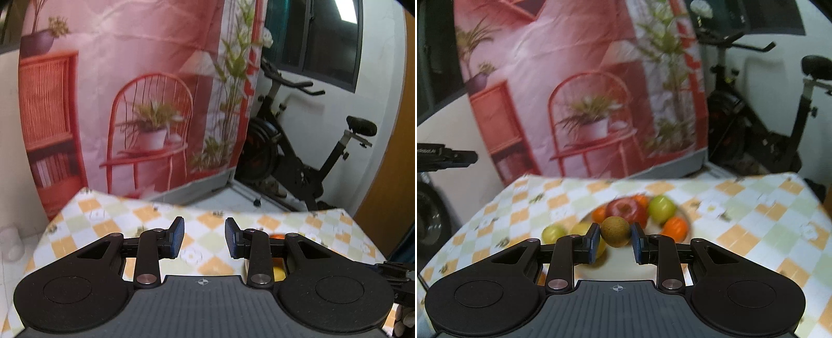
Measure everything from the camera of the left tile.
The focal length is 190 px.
The picture puts the checked tablecloth at [114, 216] at a depth of 431 mm.
Depth-wise, the spot at [276, 150] exceeds the spot at [210, 319] by 1248 mm.
Comparing how far the spot at [305, 169] and the spot at [188, 229] are from the camera, the nearer is the spot at [188, 229].
The spot at [285, 170] has a depth from the camera of 1290 mm.
The spot at [344, 146] appears at a camera distance of 933 mm.
From the lens, the spot at [95, 227] is about 386 mm away.
